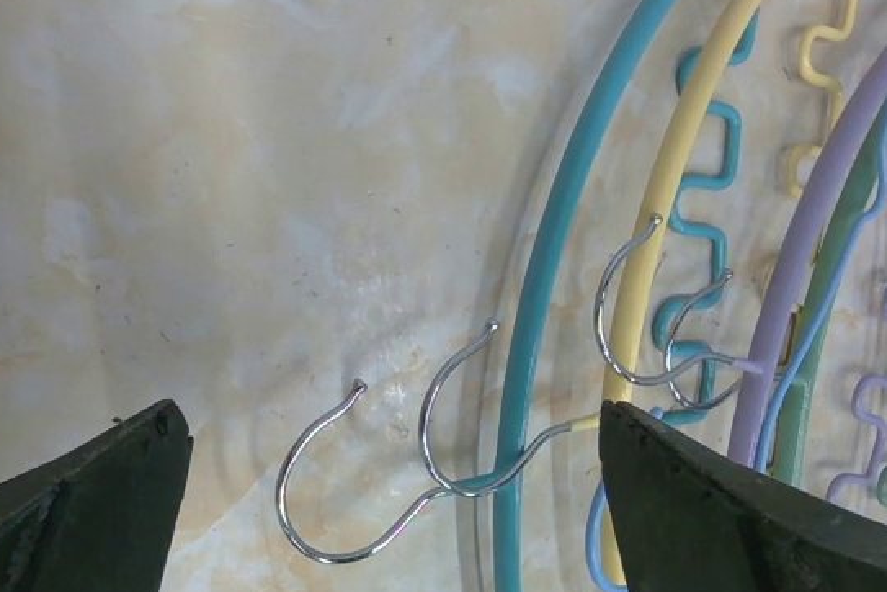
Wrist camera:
Operator: Hey, is the metal hook at (699, 357) within 0.26 m of your fingertips right now?
Robot: Yes.
